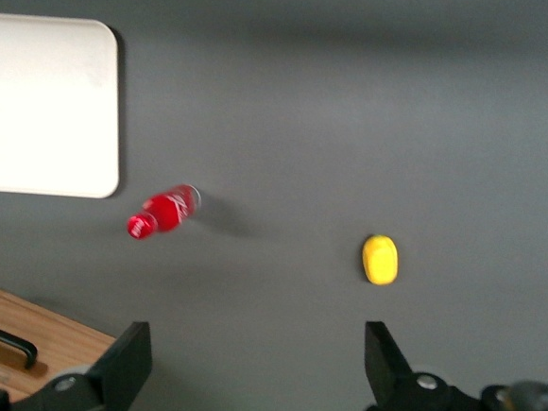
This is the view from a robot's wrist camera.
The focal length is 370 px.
(1) distance from camera to the surface at (x=63, y=87)? (Unit: inches) Answer in JSON.
Solution: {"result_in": 22.1}
(2) Depth reading at the surface at (x=514, y=311)? (Unit: inches) Answer in JSON.
Solution: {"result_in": 24.0}
(3) Not the pixel distance, the real one: how far is the surface at (x=63, y=87) from the surface at (x=320, y=131)? (Unit: inches) Answer in JSON.
Solution: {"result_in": 15.9}
